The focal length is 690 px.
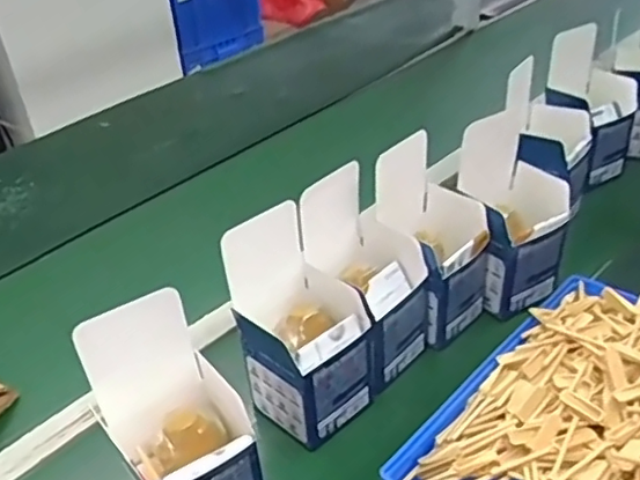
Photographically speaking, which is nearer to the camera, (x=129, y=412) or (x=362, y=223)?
(x=129, y=412)

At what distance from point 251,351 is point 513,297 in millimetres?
282

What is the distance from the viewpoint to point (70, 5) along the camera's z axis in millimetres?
2212

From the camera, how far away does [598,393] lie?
0.548m

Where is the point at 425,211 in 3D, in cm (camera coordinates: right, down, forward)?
(10.5, -2.5, 70.2)

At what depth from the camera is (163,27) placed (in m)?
2.451

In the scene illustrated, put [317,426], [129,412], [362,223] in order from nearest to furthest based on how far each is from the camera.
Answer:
[129,412], [317,426], [362,223]

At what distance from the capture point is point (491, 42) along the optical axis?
4.670 ft

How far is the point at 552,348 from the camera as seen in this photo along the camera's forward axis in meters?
0.586

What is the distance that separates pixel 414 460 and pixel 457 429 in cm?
5.1

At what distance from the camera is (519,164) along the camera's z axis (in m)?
0.722

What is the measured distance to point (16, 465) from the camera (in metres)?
0.579

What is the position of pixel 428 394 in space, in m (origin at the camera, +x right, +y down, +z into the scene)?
(0.117, 0.169, 0.726)

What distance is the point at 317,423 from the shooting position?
56.3 centimetres

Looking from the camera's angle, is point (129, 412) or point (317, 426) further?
point (317, 426)

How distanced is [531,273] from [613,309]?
84mm

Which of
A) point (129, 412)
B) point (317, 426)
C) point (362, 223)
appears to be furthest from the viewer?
point (362, 223)

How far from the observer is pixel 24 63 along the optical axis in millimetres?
2144

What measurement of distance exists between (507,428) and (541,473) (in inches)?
1.74

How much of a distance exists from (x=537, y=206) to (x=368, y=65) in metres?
0.846

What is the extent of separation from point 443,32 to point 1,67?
55.74 inches

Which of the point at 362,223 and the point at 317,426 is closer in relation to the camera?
the point at 317,426

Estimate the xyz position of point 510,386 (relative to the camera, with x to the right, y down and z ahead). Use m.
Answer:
(0.158, 0.124, 0.563)
